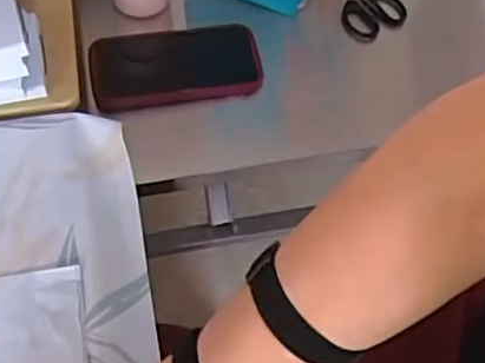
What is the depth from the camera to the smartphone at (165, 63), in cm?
72.4
